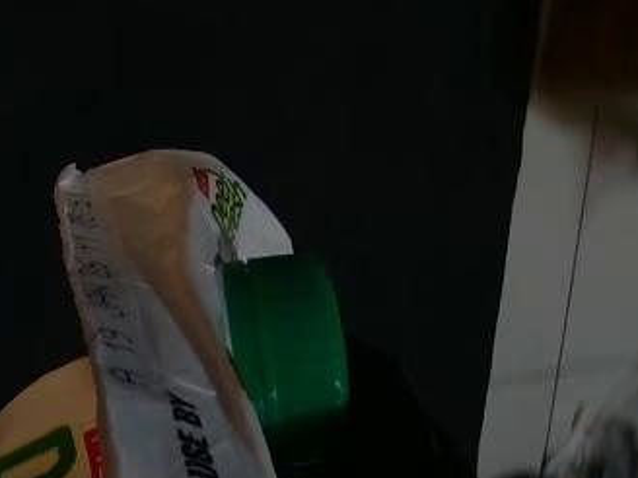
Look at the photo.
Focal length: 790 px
Prompt: Tell me how far into the scene the drink carton seen at 152,364 sits, measured from the camera. A rough figure will do. Reply in plain English.
Response: That's 7 cm.

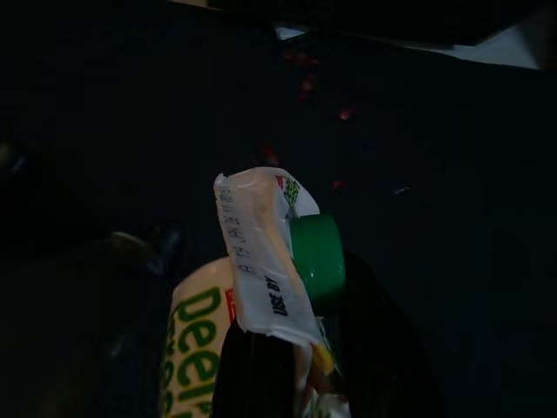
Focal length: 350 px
Prompt: Tell me how far into the scene the white green-capped carton seen at 269,271 sits, measured from the camera. A rough figure will do. Reply in plain English.
Response: That's 7 cm.

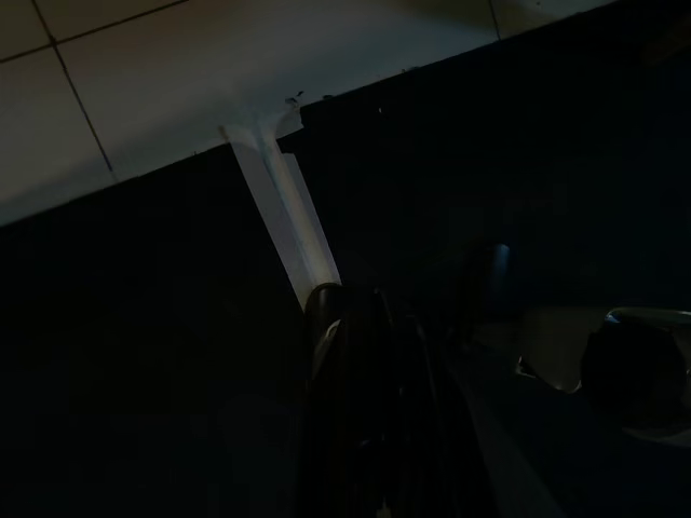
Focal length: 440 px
Prompt: Tell me how far into the scene the point at 75,130 sits, measured from the camera. A rough figure will do. Reply in plain English.
Response: That's 61 cm.

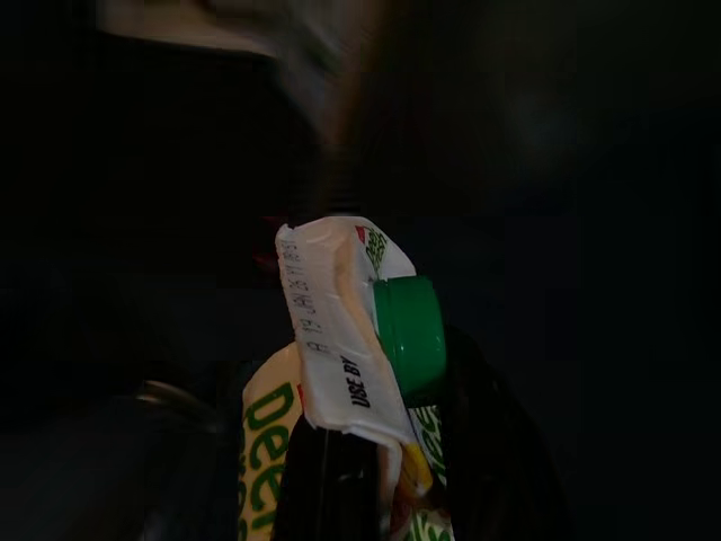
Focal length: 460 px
Prompt: Tell me how far into the scene the green cap seen at 407,338 sits, measured from the camera. A rough figure will do. Reply in plain English.
Response: That's 8 cm.

